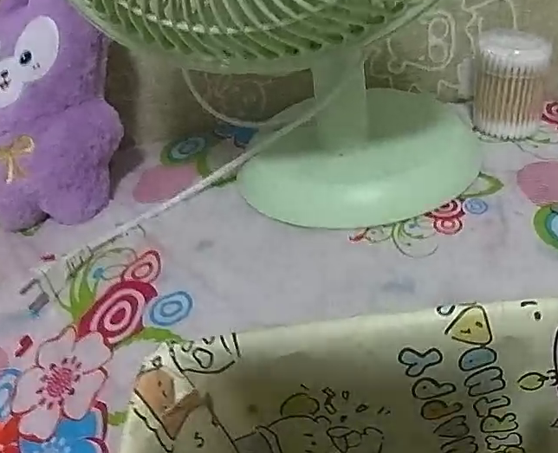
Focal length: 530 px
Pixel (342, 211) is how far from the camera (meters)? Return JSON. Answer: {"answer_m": 0.326}
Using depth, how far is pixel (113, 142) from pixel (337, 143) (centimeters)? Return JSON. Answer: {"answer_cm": 17.4}
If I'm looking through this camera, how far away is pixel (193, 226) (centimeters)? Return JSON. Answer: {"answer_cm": 36.3}
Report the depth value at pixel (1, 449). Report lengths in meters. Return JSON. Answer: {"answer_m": 0.252}
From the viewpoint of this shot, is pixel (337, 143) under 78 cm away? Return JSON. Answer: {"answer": true}
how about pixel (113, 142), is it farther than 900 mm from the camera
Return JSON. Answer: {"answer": false}
